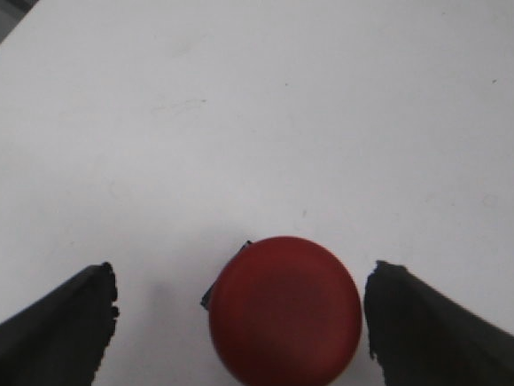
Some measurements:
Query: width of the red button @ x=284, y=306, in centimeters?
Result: 3.8
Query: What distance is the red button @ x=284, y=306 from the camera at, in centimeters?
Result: 10.9
